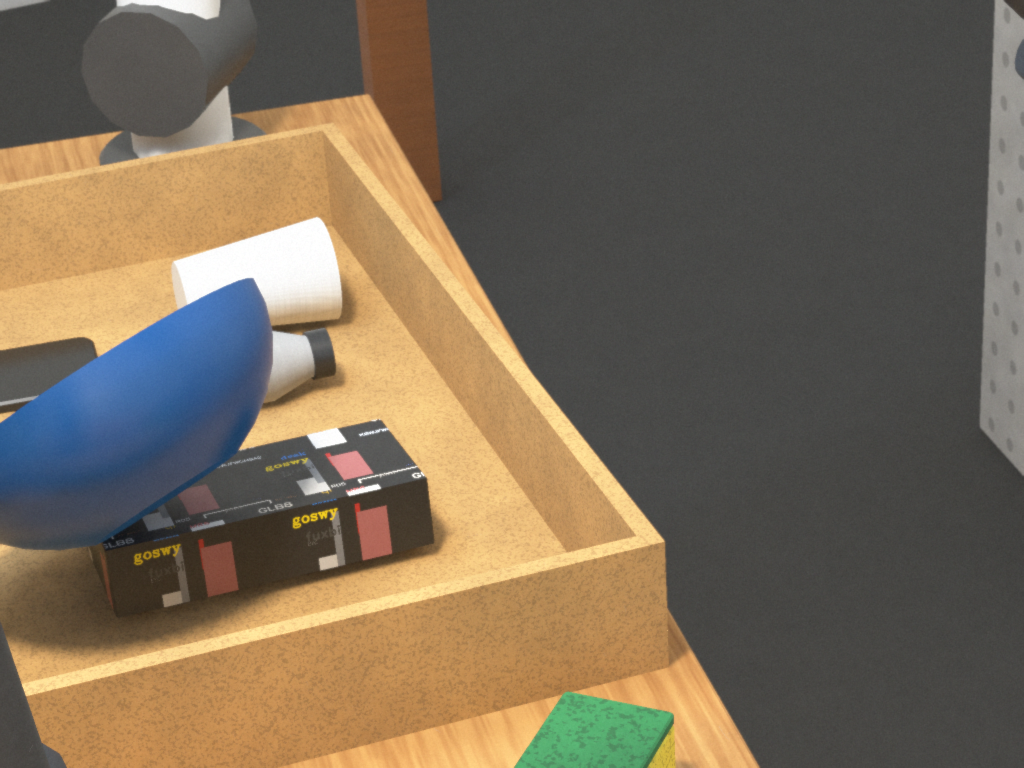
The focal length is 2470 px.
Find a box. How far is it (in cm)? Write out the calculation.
Location: (271, 519)
Opposite edges: (90, 554), (424, 476)
Apparent span = √((424 - 90)² + (554 - 476)²) = 343 px
Actual span ≈ 18.3 cm
Distance from the camera = focal length · actual span / apparent span = 2470 · 18.3 / 343 = 131.8 cm
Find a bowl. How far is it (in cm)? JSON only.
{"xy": [136, 423], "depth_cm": 118.4}
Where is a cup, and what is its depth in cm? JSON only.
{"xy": [277, 269], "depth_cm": 156.4}
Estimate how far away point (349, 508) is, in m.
1.32
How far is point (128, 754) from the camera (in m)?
1.16
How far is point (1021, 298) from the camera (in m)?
2.80
